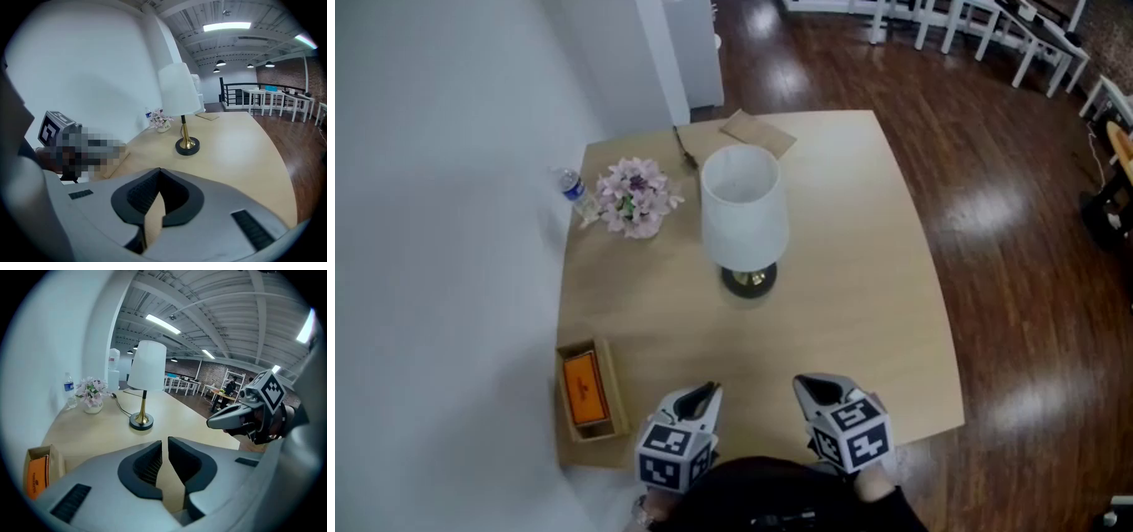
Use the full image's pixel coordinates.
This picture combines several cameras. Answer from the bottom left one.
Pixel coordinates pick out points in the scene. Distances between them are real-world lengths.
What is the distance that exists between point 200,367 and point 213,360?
1.097 metres

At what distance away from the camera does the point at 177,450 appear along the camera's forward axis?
0.254 ft

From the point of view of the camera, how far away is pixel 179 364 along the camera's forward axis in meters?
5.621

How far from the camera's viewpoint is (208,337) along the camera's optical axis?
98.49 inches

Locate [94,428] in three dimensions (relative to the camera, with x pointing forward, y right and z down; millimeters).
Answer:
(275, -323, 127)

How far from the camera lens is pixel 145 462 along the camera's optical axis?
0.066m

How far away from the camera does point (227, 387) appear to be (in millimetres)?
2324

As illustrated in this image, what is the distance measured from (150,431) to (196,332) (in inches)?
154.83

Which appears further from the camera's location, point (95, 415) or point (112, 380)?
point (112, 380)

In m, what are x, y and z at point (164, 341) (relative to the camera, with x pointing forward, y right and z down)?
(4.115, -0.009, -3.652)

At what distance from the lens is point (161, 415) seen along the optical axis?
50.7 cm

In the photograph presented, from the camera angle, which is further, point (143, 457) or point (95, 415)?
point (95, 415)

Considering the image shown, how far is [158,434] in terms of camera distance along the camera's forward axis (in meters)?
0.353

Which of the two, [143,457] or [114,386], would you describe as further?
[114,386]

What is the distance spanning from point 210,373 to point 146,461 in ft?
19.366

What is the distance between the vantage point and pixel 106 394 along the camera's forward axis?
0.357 metres

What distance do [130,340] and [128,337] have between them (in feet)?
0.894
